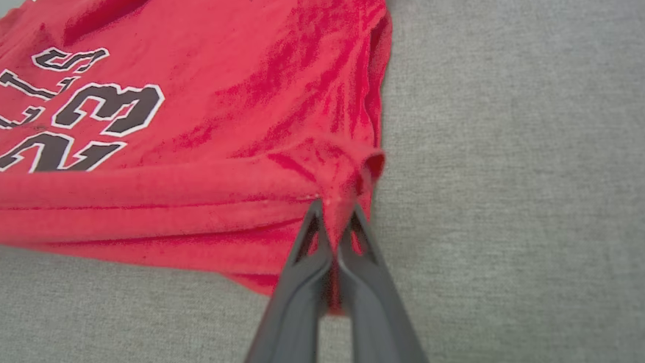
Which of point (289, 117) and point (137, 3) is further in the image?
point (137, 3)

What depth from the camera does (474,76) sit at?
18.9cm

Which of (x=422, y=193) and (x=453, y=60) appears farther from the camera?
(x=453, y=60)

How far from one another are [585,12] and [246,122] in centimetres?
19.9

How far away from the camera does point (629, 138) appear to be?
0.512ft

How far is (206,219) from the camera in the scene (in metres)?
0.164

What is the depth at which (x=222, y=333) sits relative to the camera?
0.164m

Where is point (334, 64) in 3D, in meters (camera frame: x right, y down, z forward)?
(0.007, -0.066, 0.204)

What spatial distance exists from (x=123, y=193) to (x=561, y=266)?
0.194 m

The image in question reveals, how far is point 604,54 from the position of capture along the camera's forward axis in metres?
0.179

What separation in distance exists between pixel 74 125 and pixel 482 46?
0.258 meters

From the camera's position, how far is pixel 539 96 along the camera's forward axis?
17.5 cm

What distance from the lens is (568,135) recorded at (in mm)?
163

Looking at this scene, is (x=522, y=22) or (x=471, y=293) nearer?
(x=471, y=293)

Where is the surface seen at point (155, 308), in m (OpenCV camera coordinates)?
(-0.083, 0.063, 0.176)

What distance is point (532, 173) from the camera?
0.159 metres

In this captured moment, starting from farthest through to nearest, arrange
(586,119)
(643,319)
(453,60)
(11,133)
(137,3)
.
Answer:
1. (137,3)
2. (11,133)
3. (453,60)
4. (586,119)
5. (643,319)

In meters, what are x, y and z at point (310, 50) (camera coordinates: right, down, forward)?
(-0.007, -0.077, 0.211)

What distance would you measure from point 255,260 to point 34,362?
0.448ft

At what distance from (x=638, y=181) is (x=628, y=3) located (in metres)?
0.115

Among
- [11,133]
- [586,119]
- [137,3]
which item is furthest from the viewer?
[137,3]

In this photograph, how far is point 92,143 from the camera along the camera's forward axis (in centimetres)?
22.4

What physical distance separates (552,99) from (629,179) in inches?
1.97
